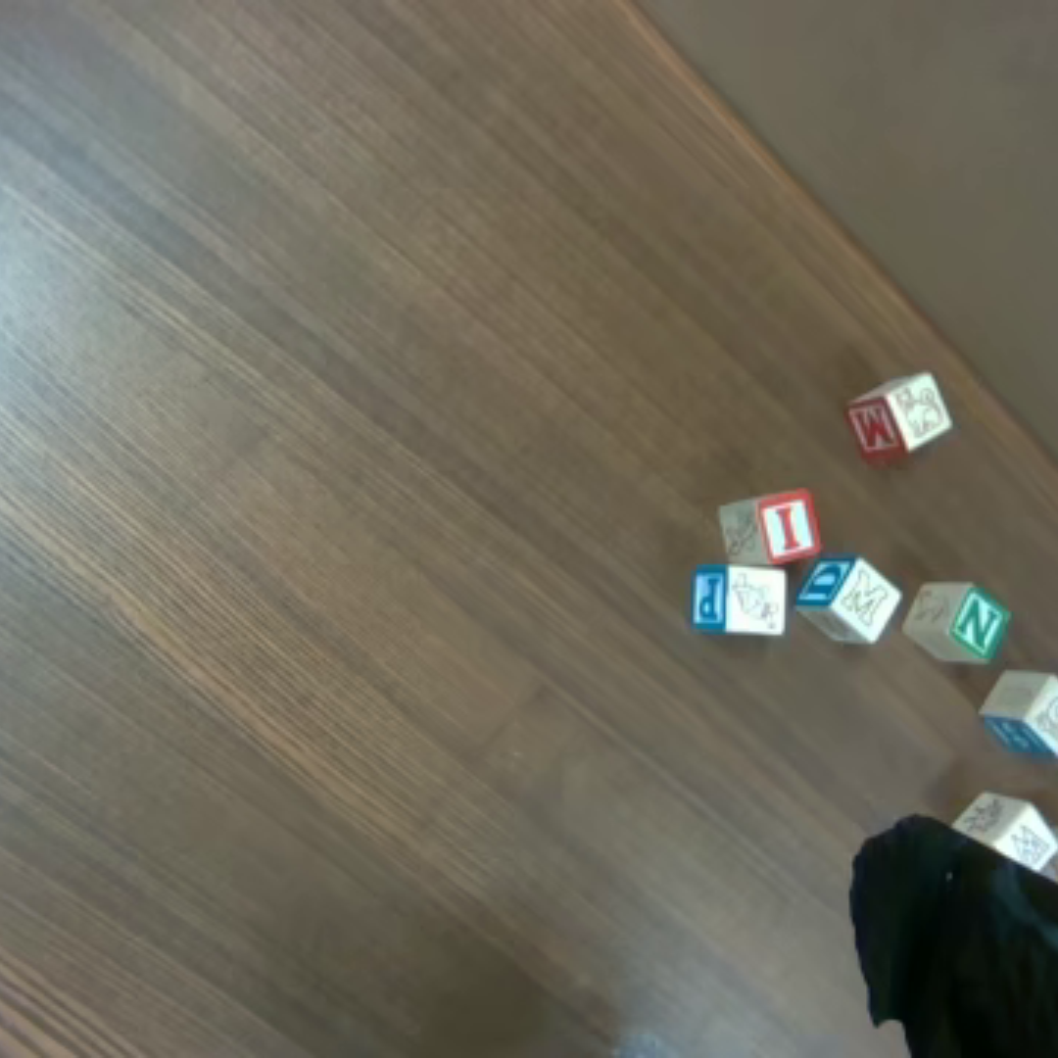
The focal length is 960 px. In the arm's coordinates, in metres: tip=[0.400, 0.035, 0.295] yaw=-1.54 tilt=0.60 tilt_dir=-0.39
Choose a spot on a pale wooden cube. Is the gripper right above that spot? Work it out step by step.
Pale wooden cube: at (959, 618)
Spot straight below the gripper: (214, 673)
Error right in the image ≈ 0.351 m
Error up in the image ≈ 0.025 m
Image right, in the arm's axes = (cos(yaw), sin(yaw)) = (cos(-1.54), sin(-1.54)) = (0.031, -1.000)
Image up, in the arm's axes = (-sin(yaw), cos(yaw)) = (1.000, 0.031)
Move = error right · image right + error up · image up = 0.351 · (0.031, -1.000) + 0.025 · (1.000, 0.031) = (0.036, -0.350) m
Goal = tip + move = (0.400, 0.035) + (0.036, -0.350) = (0.436, -0.315) m
Distance to move = √(0.036² + (-0.350)²) = 0.352 m
Lined up (within 0.02 m)? 0.352 ≥ 0.02, so no
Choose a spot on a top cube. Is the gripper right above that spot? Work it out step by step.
Top cube: at (900, 415)
Spot straight below the gripper: (214, 673)
Error right in the image ≈ 0.319 m
Error up in the image ≈ 0.122 m
Image right, in the arm's axes = (cos(yaw), sin(yaw)) = (cos(-1.54), sin(-1.54)) = (0.031, -1.000)
Image up, in the arm's axes = (-sin(yaw), cos(yaw)) = (1.000, 0.031)
Move = error right · image right + error up · image up = 0.319 · (0.031, -1.000) + 0.122 · (1.000, 0.031) = (0.132, -0.315) m
Goal = tip + move = (0.400, 0.035) + (0.132, -0.315) = (0.532, -0.280) m
Distance to move = √(0.132² + (-0.315)²) = 0.342 m
Lined up (within 0.02 m)? 0.342 ≥ 0.02, so no
